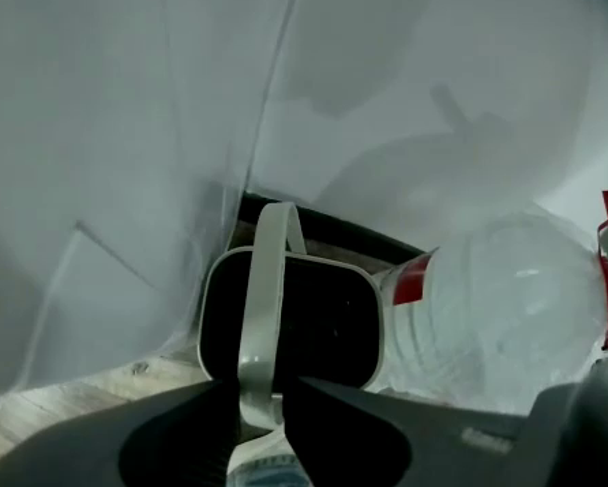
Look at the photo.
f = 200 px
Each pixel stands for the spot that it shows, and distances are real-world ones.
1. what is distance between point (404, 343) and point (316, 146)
30.2 cm
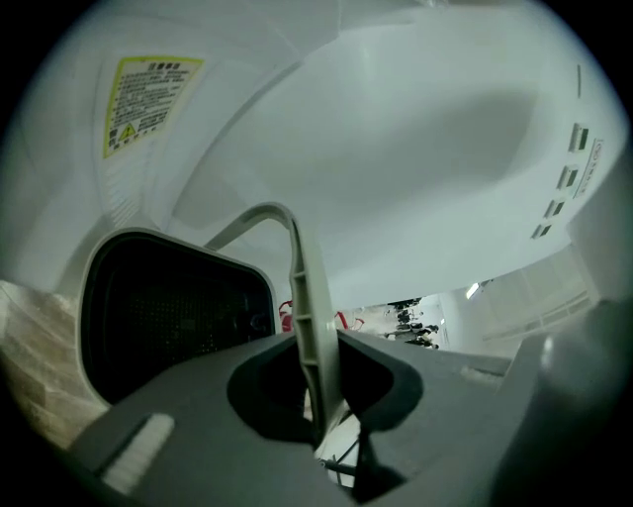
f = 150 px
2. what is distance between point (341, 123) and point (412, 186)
17.4 cm
